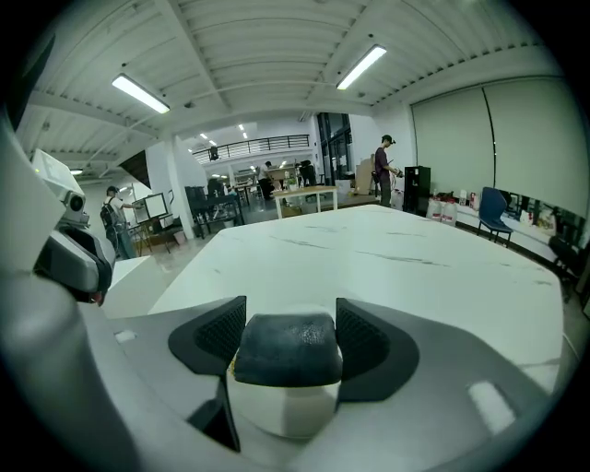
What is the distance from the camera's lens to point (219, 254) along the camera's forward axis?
0.326 m

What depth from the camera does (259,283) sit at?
21.1 centimetres

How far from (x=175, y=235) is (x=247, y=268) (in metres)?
3.817

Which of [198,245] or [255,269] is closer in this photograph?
[255,269]

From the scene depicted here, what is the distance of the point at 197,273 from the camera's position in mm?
252

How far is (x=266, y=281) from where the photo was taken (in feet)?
0.701

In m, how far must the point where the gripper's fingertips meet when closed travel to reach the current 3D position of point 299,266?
0.138

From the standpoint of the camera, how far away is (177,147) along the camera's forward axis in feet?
8.487

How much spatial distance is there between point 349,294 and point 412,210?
3.313 meters

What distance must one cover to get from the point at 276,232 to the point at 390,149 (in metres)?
4.304

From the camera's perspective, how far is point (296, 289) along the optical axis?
0.190m

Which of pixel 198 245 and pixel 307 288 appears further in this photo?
pixel 198 245

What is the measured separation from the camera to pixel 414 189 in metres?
2.235

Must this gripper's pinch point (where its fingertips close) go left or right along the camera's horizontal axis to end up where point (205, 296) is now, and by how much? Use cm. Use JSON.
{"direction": "left", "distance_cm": 13.3}

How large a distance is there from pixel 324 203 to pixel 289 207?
1057 mm

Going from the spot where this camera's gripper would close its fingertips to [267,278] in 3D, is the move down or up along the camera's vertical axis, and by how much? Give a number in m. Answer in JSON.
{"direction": "down", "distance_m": 0.026}

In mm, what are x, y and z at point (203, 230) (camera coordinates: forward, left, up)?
(3350, 2413, 1)

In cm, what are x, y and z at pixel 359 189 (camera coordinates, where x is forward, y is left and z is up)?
(438.0, -223.7, 141.8)

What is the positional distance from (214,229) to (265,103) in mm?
3373

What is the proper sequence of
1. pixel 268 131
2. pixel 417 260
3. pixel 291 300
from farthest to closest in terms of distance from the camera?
pixel 268 131 > pixel 417 260 > pixel 291 300

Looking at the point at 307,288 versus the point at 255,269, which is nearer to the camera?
the point at 307,288

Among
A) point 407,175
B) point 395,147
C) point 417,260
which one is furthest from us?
point 395,147

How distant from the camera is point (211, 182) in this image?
11.804ft

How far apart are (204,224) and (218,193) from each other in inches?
32.88

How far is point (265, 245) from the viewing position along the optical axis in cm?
34.5

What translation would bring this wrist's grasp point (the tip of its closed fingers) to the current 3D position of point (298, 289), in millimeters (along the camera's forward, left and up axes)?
(81, -14, -30)

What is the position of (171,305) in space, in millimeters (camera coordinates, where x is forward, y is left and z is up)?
(164, 194, -119)
